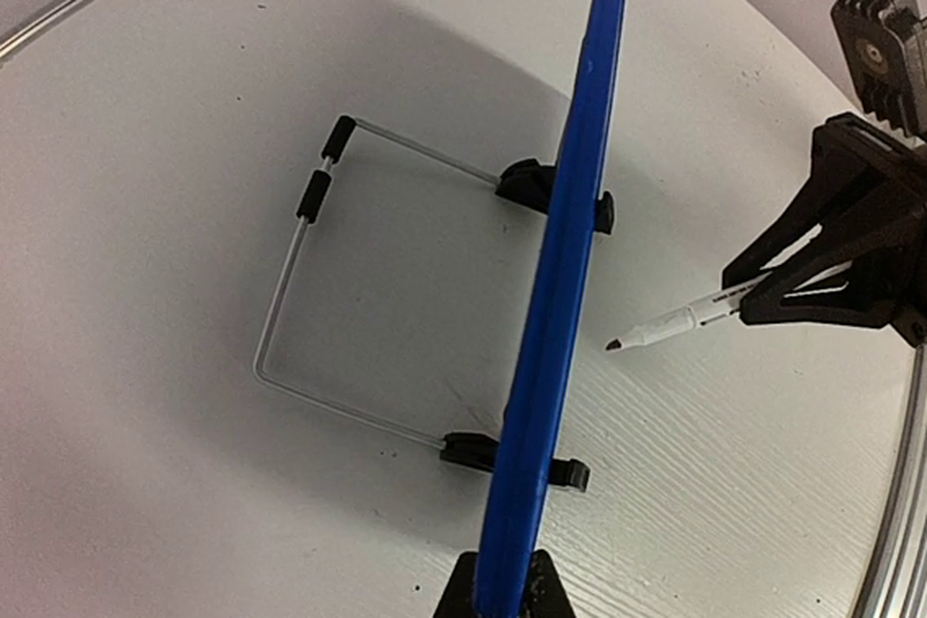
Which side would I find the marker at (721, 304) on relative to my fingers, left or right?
right

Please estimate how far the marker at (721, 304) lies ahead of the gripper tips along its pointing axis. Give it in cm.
11.9 cm

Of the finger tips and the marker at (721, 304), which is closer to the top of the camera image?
the marker at (721, 304)

